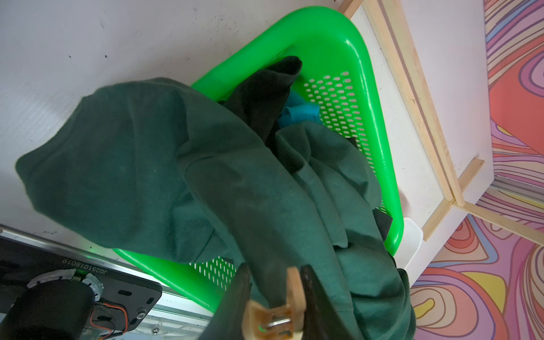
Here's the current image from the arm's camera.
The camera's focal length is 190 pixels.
<question>Report the depth value at pixel (422,66).
1. 150.9 cm 2. 16.9 cm 3. 72.8 cm 4. 35.1 cm</question>
<answer>4.</answer>
<question>Estimate the camera's range to the turquoise t-shirt near (301,114).
1. 19.9 cm 2. 32.8 cm</question>
<answer>1.</answer>
<question>Compute the depth of pixel (447,25) in camera coordinates.
1. 21.7 cm 2. 54.1 cm 3. 34.3 cm</question>
<answer>3.</answer>
<question>Depth to the black t-shirt near (265,88), please.
1. 75.7 cm 2. 37.3 cm 3. 9.1 cm 4. 18.4 cm</question>
<answer>4.</answer>
<question>Say the depth of pixel (476,245).
1. 67.1 cm 2. 38.9 cm</question>
<answer>1.</answer>
